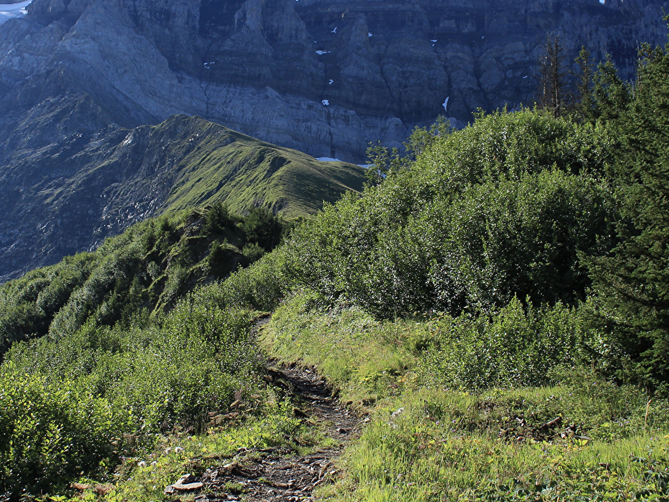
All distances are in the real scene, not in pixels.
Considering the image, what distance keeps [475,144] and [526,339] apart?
48.8ft

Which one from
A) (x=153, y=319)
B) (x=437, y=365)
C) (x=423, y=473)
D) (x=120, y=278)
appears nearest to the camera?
(x=423, y=473)

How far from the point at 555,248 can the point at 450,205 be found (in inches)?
235

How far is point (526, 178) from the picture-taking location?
1957 cm

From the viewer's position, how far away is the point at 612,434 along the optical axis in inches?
318

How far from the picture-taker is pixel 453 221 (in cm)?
1921

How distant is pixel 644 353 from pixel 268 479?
803cm

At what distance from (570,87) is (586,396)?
2220 inches

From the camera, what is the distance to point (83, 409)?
942 centimetres

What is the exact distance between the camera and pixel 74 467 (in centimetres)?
827

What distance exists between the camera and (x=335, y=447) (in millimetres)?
9697

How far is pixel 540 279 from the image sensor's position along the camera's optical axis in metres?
16.4

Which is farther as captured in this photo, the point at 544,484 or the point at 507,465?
the point at 507,465

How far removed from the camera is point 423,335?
52.3 feet

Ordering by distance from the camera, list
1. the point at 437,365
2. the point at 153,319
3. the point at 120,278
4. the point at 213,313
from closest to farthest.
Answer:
the point at 437,365 → the point at 213,313 → the point at 153,319 → the point at 120,278

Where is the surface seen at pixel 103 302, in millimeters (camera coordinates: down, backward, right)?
(3962, -41206, -17923)

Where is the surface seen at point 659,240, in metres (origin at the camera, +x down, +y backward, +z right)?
(-0.21, -11.75, 6.84)

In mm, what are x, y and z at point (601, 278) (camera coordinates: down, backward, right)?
(651, -13024, 6263)

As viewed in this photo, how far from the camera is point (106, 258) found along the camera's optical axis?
1937 inches

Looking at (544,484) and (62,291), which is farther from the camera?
(62,291)

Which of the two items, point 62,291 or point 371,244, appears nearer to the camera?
point 371,244

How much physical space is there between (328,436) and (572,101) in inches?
1988

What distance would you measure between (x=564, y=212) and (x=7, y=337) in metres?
45.4
